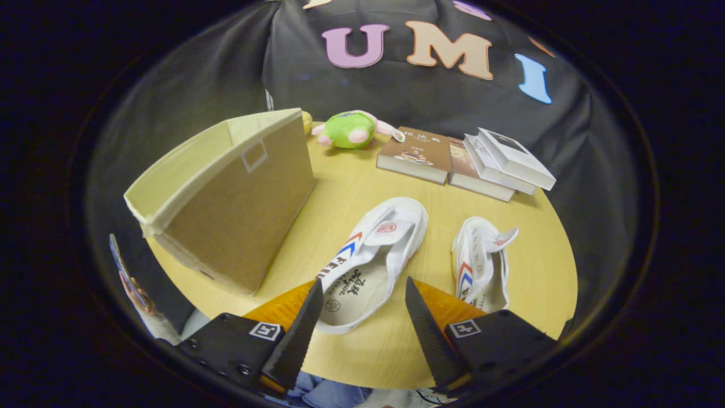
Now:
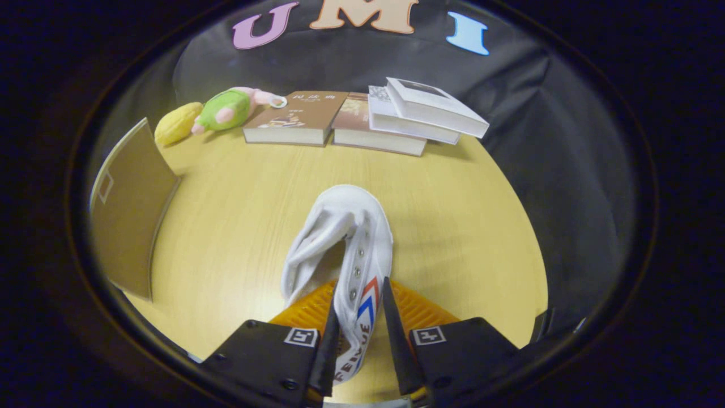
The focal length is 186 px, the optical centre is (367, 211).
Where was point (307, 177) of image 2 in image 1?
[438, 208]
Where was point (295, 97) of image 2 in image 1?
[406, 134]
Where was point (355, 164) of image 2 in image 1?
[468, 203]
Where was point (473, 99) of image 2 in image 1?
[539, 149]
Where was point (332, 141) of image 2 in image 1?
[449, 182]
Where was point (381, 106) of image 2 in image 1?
[485, 159]
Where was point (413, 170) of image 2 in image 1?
[504, 212]
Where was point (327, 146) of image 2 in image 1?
[446, 185]
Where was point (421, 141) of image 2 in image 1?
[511, 191]
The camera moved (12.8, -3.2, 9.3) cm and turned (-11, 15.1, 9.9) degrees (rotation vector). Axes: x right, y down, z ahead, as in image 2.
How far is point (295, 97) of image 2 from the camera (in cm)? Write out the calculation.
In image 1: (406, 134)
Lens distortion: too large to triangulate
Estimated depth ≈ 38.6 cm
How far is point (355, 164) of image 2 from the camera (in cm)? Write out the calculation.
In image 1: (468, 203)
Lens distortion: too large to triangulate
Estimated depth ≈ 30.2 cm
